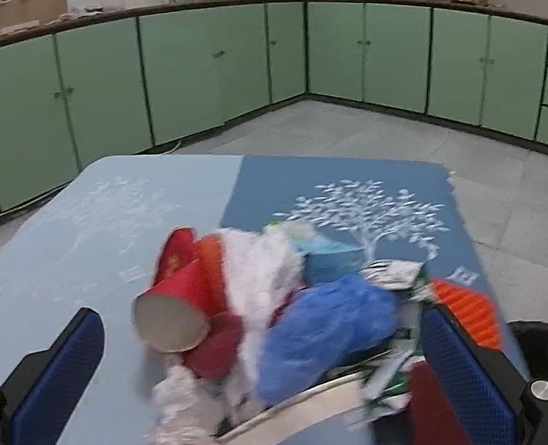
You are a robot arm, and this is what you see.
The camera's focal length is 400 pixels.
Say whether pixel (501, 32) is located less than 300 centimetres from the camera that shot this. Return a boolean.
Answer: True
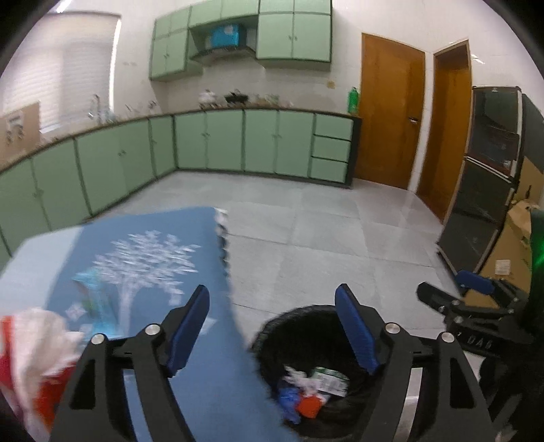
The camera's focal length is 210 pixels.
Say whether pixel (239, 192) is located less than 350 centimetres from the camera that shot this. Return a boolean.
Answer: True
